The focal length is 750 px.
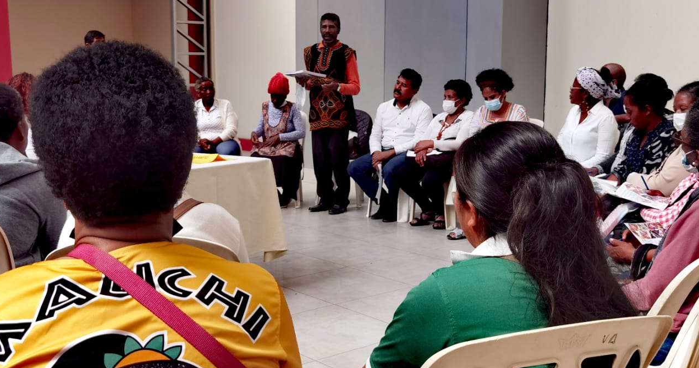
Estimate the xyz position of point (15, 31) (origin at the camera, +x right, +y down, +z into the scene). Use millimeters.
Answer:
(-4786, -2188, 11045)

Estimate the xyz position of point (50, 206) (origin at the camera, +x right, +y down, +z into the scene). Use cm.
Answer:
(-95, 7, 243)

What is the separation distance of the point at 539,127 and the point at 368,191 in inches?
192

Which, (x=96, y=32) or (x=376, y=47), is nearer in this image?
(x=96, y=32)

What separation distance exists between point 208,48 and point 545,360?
10166mm

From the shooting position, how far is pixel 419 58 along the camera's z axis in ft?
24.5

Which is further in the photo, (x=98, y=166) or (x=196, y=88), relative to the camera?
(x=196, y=88)

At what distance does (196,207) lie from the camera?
87.1 inches

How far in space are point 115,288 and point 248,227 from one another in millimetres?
2912

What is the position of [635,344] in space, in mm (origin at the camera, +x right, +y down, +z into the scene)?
(412, 232, 1062)

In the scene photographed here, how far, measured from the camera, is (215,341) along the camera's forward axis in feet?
2.94

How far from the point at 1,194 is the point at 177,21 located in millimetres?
8495

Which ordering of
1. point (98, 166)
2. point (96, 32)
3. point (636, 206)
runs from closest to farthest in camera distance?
1. point (98, 166)
2. point (636, 206)
3. point (96, 32)

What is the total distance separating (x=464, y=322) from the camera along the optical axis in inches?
43.2

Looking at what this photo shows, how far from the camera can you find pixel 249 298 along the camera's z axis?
97 cm

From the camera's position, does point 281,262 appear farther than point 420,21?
No

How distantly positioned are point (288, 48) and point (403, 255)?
5087 millimetres

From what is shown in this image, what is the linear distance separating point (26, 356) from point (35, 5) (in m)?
11.6

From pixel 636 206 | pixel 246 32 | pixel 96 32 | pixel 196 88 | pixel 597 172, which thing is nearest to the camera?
pixel 636 206

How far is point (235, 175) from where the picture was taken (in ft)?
12.1

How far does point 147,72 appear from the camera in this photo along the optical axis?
97cm

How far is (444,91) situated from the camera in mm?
7186

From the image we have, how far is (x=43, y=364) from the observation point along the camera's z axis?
0.84 m
